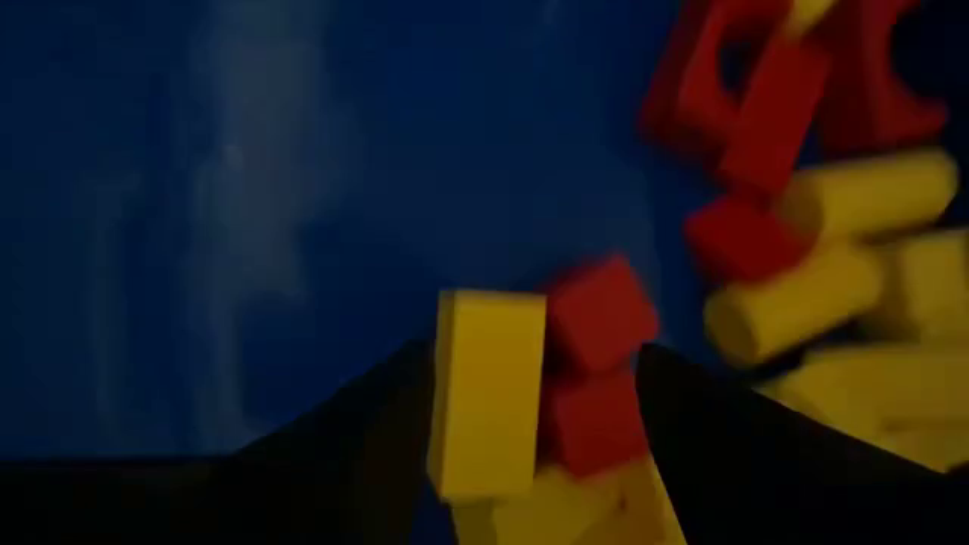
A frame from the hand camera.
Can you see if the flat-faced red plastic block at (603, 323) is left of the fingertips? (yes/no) No
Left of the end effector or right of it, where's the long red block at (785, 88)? Right
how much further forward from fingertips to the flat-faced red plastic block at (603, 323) Approximately 3.5 cm
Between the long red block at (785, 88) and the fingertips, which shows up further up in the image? The long red block at (785, 88)
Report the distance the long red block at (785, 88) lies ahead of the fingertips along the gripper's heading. Approximately 9.3 cm
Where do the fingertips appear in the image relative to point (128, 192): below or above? Below
